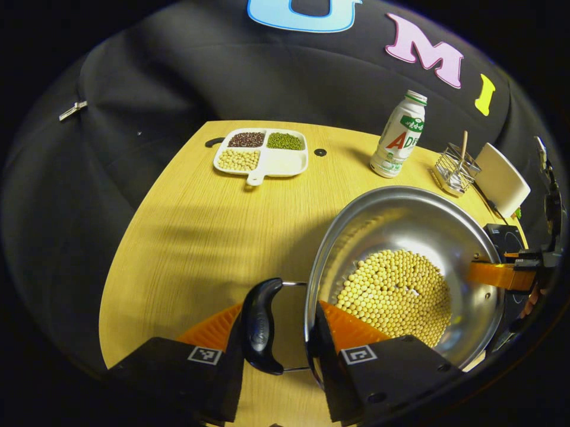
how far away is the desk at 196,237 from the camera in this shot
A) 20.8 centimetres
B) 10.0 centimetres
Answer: A)
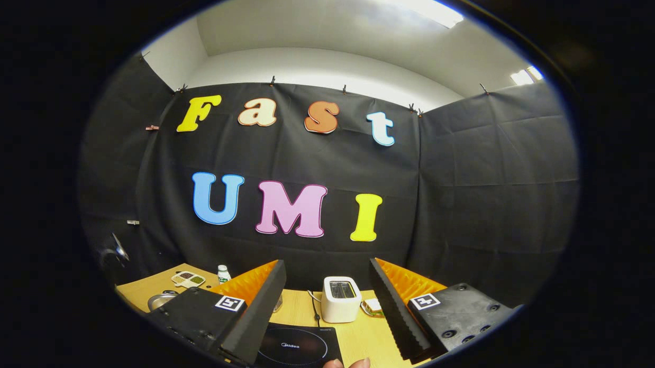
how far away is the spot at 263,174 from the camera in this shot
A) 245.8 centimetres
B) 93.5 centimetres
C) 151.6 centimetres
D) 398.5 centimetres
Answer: B)
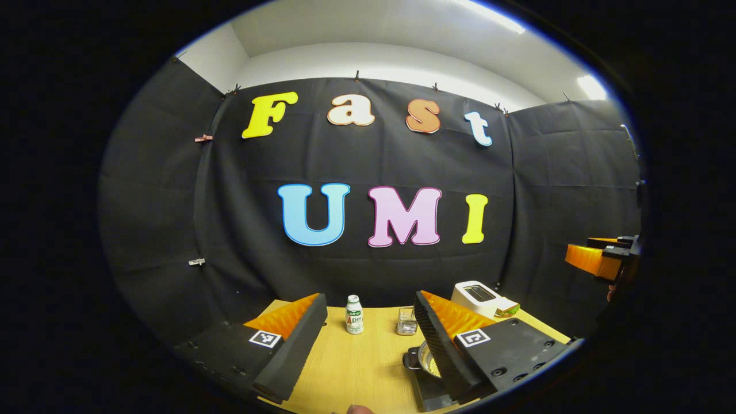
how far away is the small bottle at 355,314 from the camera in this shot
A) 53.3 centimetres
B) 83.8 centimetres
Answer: A)
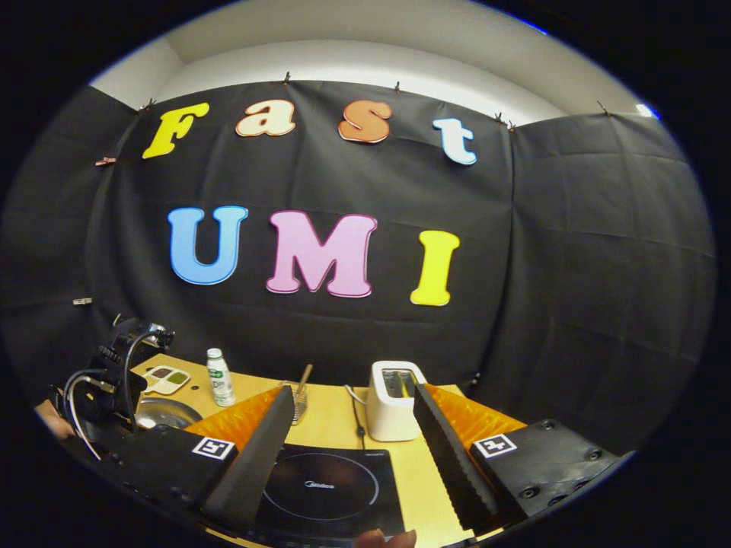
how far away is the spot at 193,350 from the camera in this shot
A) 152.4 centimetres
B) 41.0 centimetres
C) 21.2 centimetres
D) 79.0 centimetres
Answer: D)
